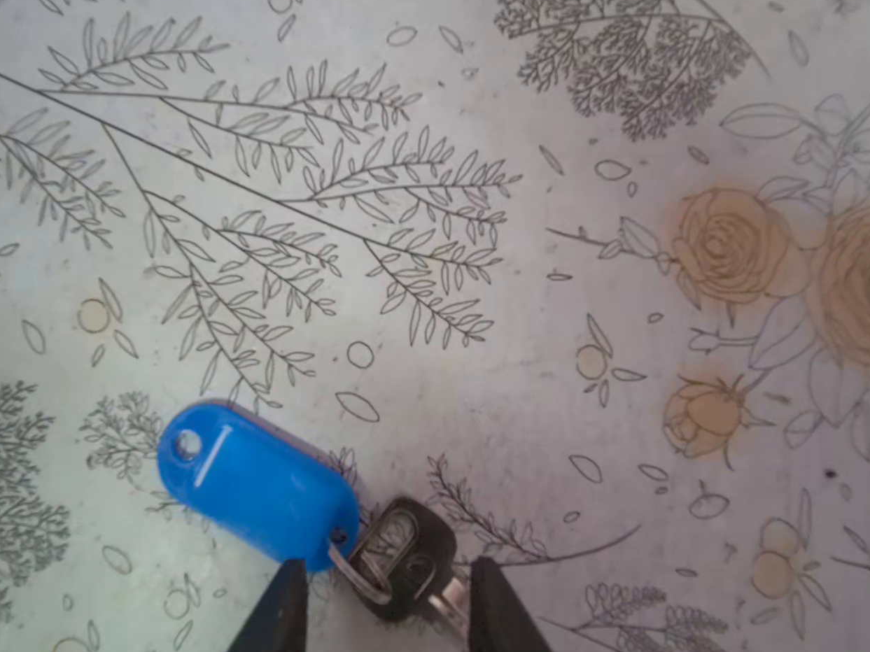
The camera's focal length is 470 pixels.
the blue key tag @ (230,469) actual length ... 0.05 m
